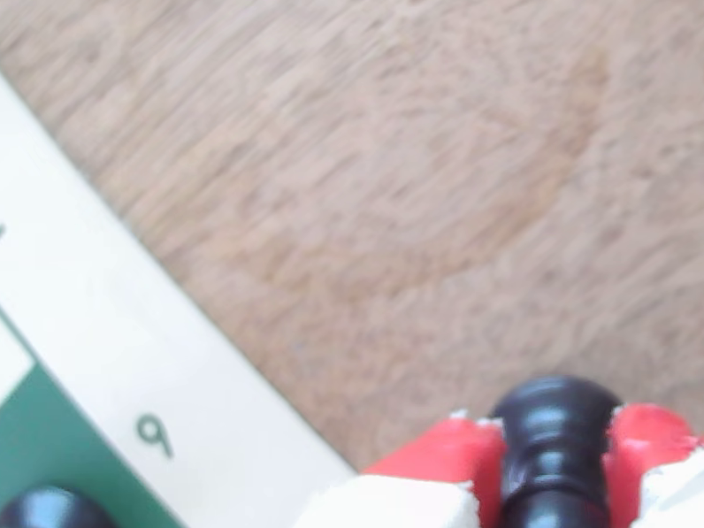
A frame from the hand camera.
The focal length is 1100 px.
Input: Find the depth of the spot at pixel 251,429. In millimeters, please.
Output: 136 mm
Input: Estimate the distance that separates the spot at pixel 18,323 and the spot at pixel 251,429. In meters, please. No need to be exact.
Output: 0.04 m
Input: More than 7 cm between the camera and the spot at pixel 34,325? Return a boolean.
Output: true
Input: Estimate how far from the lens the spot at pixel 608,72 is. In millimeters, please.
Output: 128 mm
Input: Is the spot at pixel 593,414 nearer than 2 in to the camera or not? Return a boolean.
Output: false
